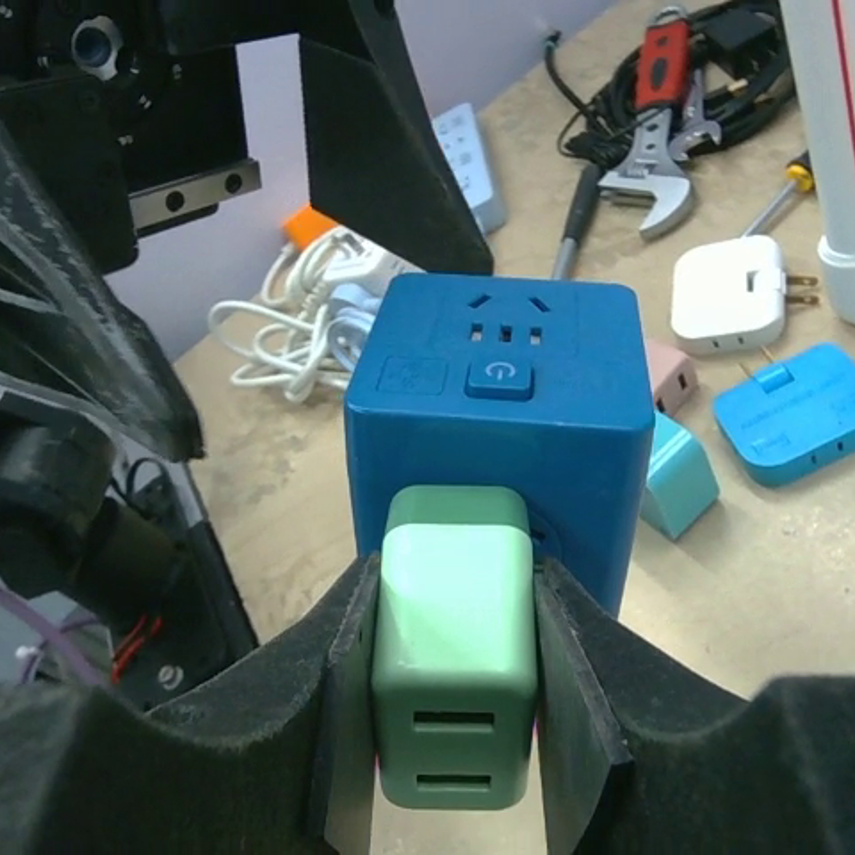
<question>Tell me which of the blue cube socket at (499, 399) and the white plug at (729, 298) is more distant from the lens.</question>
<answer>The white plug.</answer>
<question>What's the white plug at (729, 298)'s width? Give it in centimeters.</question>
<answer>5.9 cm.</answer>
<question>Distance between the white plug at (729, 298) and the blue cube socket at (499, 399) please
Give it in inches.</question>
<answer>11.7 in.</answer>
